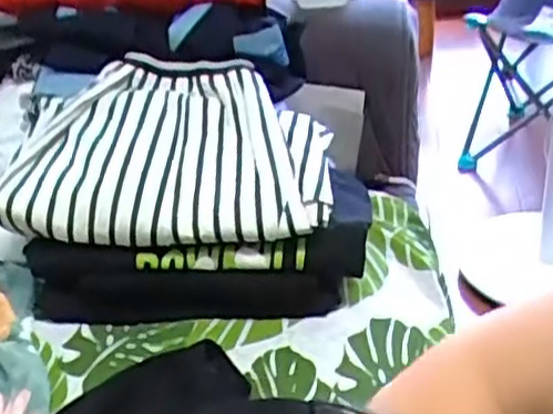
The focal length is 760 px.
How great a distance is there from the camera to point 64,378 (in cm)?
71.0

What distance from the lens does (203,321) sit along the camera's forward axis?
756 mm

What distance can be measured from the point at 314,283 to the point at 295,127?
0.161 meters

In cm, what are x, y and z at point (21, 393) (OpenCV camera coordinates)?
(-23.0, 16.9, 68.8)

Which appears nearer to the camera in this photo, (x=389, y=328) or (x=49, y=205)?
(x=49, y=205)

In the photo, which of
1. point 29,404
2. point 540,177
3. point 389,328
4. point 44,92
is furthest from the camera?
point 540,177

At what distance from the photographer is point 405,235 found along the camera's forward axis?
2.937 ft

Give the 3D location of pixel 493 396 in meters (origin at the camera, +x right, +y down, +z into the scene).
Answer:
(0.105, 0.092, 0.372)

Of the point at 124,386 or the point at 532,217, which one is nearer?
the point at 124,386

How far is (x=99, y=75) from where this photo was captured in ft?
2.593

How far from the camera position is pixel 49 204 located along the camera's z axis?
687mm

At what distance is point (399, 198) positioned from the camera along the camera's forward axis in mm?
956

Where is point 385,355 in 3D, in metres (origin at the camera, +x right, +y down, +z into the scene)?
(0.103, 0.142, 0.731)

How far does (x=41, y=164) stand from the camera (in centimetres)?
72.7

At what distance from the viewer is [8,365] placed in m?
0.702

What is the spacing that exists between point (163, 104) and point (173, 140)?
0.130ft

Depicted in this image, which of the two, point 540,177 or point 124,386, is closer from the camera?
point 124,386

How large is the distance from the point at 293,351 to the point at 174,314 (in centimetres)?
12.6

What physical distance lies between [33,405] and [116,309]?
12.3 centimetres

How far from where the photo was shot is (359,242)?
708 mm

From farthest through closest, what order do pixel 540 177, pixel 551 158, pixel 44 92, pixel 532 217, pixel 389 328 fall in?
pixel 540 177 → pixel 532 217 → pixel 551 158 → pixel 44 92 → pixel 389 328

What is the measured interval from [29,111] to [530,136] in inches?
57.89

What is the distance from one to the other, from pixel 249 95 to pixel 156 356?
263 mm
